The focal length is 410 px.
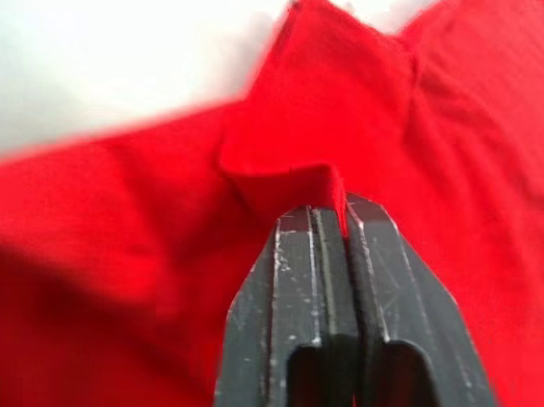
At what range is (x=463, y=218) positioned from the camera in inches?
5.63

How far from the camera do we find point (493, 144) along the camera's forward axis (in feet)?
0.57

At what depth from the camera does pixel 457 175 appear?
0.15 m

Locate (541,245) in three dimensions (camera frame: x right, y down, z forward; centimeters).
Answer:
(11.2, 1.8, 16.5)

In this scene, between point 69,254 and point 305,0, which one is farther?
point 305,0

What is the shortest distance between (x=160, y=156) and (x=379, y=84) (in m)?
0.08

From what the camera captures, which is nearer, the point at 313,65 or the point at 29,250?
the point at 29,250

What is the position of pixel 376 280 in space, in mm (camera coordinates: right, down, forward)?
(16, 12, 61)

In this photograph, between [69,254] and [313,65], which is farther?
[313,65]

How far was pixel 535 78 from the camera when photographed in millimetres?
221

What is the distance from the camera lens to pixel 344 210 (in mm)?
79

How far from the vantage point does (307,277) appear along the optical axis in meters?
0.06

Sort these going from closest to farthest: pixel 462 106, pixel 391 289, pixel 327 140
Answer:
pixel 391 289
pixel 327 140
pixel 462 106

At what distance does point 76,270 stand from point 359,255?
0.160 feet

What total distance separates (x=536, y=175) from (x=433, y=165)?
0.244ft

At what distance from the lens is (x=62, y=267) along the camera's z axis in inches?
2.82

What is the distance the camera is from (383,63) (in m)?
0.14

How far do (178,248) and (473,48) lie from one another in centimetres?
18.6

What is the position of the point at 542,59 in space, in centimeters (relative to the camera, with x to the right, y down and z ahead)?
(16.1, -8.6, 23.3)

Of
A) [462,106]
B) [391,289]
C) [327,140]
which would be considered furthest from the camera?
[462,106]

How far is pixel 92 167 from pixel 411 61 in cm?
13.0

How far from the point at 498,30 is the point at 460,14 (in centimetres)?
3.5

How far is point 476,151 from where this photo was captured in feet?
0.54
